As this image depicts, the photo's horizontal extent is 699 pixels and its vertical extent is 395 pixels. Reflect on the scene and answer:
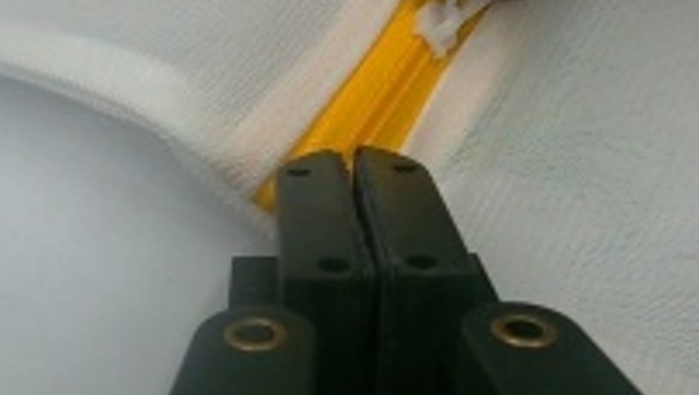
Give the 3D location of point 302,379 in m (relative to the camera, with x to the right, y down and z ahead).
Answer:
(-0.004, 0.015, 0.059)

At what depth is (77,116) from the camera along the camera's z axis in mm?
128

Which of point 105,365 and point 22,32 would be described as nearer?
point 105,365

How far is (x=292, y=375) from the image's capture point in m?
0.060

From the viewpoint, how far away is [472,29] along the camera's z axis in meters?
0.130

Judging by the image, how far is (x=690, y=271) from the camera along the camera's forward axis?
10.8 centimetres

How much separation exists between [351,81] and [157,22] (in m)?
0.037

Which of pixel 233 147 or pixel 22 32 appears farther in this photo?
pixel 22 32

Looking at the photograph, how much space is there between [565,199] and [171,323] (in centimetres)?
6.2

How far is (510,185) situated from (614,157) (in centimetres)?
1.7

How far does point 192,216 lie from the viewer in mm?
118

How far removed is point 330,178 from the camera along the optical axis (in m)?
0.099

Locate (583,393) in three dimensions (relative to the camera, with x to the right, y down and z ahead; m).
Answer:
(0.017, 0.015, 0.057)

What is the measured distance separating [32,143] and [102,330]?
3.8 centimetres

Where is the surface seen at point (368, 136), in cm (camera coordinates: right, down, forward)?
(0.3, -0.9, 11.6)

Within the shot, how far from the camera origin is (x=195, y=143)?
10.9cm

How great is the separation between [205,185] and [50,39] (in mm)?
43

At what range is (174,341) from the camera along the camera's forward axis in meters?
0.107

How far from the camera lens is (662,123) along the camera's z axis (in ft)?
0.396
